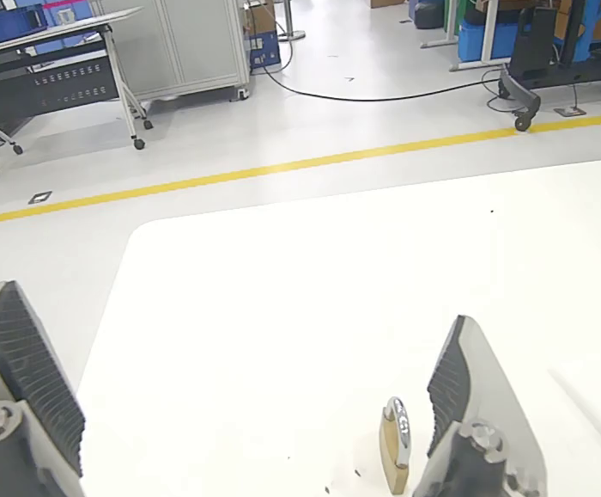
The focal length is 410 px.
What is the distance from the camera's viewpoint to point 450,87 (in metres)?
2.788

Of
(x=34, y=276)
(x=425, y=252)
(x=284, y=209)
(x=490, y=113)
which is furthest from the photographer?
(x=490, y=113)

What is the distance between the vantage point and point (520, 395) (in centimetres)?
29.7

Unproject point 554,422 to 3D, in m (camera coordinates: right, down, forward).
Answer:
(0.173, 0.118, 0.280)

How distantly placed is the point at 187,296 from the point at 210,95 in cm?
311.9

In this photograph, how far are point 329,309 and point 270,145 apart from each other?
7.031 ft

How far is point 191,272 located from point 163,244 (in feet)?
0.219

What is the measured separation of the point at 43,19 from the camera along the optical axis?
2.349 m

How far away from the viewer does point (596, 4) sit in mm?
2439

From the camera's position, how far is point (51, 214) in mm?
2054

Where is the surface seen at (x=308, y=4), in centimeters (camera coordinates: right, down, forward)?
(9.2, -309.2, 557.5)

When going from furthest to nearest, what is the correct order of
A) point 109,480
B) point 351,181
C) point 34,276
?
point 351,181, point 34,276, point 109,480

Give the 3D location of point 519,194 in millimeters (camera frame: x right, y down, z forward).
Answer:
(242, -58, 485)

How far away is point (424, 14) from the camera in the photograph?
4049 millimetres

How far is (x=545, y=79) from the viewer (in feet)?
7.593

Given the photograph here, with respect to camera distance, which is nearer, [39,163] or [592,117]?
[592,117]

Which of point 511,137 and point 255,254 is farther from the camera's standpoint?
point 511,137

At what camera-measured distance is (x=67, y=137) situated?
2.914 metres

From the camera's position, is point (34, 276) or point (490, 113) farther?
point (490, 113)

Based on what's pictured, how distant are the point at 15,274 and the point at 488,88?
2.796m

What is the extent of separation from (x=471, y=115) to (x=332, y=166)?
881mm

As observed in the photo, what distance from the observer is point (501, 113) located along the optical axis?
240.8 cm

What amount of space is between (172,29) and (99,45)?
0.585 meters
